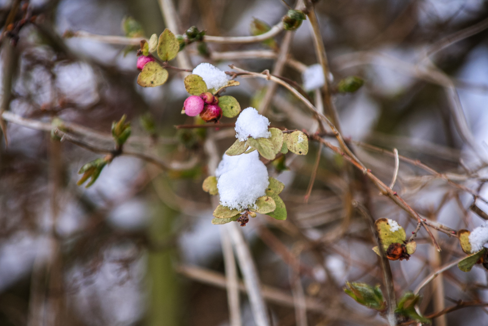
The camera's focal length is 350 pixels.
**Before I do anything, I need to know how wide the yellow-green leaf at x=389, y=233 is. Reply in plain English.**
The width of the yellow-green leaf at x=389, y=233 is 0.010m.

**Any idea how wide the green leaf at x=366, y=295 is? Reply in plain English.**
Side to side, the width of the green leaf at x=366, y=295 is about 0.009m.

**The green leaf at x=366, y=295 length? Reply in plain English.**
Tip to tip, the green leaf at x=366, y=295 measures about 0.019m.

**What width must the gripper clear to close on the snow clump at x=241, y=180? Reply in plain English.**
The width of the snow clump at x=241, y=180 is 0.021m.

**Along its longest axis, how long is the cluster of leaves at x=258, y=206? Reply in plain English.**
Judging from the image, the cluster of leaves at x=258, y=206 is about 0.031m long.

